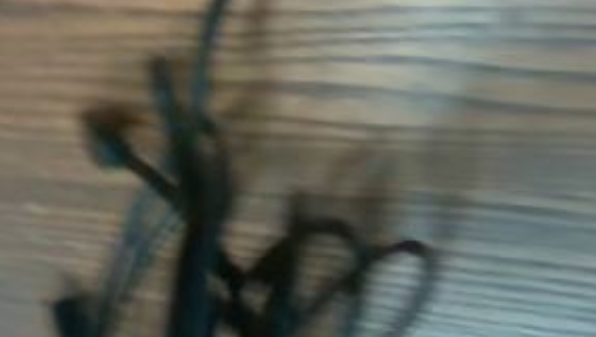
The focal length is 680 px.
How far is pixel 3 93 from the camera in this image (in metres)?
0.252

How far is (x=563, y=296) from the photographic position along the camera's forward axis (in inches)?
7.56

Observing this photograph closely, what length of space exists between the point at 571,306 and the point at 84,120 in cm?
17.1

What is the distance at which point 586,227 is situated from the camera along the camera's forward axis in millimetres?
185

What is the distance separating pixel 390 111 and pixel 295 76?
0.101 ft

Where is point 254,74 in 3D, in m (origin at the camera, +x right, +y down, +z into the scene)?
(-0.013, -0.028, 0.213)

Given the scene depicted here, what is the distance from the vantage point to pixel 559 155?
0.601ft

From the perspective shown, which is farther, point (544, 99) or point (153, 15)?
point (153, 15)

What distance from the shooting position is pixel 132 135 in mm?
235

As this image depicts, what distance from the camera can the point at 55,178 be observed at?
25.3 centimetres

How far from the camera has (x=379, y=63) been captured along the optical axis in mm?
197

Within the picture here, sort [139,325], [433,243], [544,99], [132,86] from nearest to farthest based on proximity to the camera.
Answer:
[544,99] → [433,243] → [132,86] → [139,325]

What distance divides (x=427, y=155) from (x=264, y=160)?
5.3 centimetres

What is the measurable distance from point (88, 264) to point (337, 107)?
0.383ft

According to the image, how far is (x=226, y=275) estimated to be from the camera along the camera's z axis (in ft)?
0.764

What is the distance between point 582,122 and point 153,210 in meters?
0.143

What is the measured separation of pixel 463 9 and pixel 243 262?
10.9 cm

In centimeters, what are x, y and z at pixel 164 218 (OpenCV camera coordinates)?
(-4.6, 1.8, 23.9)

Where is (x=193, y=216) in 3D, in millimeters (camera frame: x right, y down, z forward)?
(-34, 16, 226)

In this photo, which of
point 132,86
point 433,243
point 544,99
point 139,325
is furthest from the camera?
point 139,325

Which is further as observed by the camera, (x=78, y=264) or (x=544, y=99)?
(x=78, y=264)

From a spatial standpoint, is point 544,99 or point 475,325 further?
point 475,325

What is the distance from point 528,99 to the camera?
0.600ft
